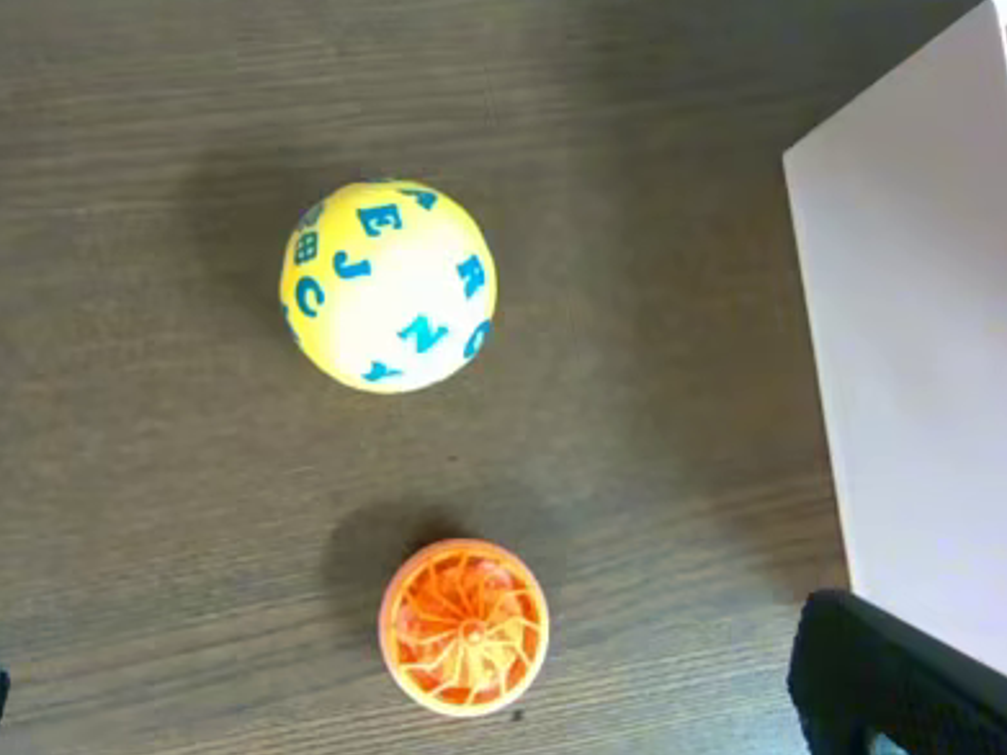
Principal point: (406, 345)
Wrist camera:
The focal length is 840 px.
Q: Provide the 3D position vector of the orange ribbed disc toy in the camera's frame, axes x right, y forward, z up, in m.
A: (0.017, 0.251, -0.080)
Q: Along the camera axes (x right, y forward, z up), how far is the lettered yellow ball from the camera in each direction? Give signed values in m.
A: (-0.005, 0.232, 0.022)
